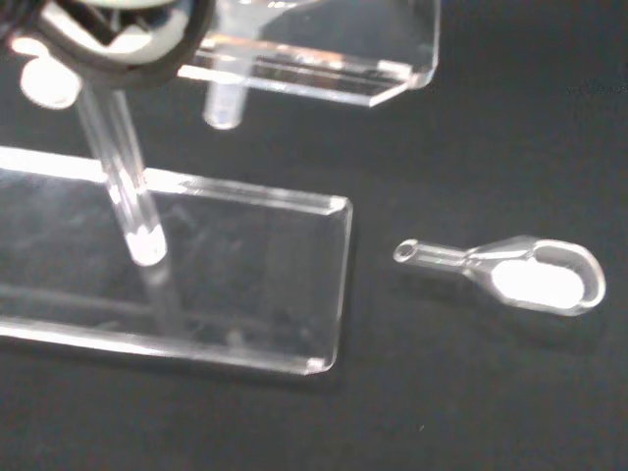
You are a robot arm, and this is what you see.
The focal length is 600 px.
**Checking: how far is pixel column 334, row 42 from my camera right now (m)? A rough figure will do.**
The depth is 0.14 m.

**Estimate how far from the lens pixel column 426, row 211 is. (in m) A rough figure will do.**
Roughly 0.34 m from the viewpoint.

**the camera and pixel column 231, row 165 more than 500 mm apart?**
no

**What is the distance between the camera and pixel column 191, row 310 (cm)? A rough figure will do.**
Roughly 29 cm from the viewpoint.

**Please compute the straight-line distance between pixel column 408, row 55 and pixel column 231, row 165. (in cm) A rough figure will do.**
Estimated: 22 cm.

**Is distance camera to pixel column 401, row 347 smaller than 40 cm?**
yes

